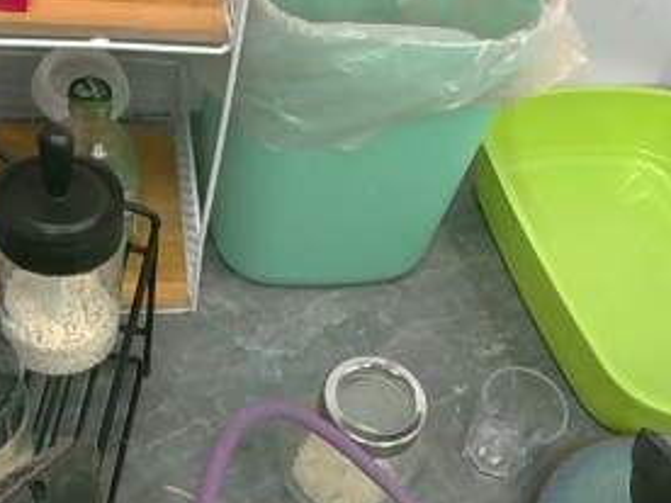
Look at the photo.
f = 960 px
[request] Find the depth of pixel (18, 78). (in inches) Tell me briefly.
[reply] 30.1 in.
[request] Find the depth of pixel (494, 207). (in inches) Tell me briefly.
[reply] 32.5 in.
[request] Find the depth of pixel (164, 297). (in inches) Tell me briefly.
[reply] 28.6 in.
[request] Find the depth of pixel (606, 462). (in inches) Tell me briefly.
[reply] 27.9 in.
[request] Find the depth of pixel (519, 98). (in inches) Tell me briefly.
[reply] 25.5 in.
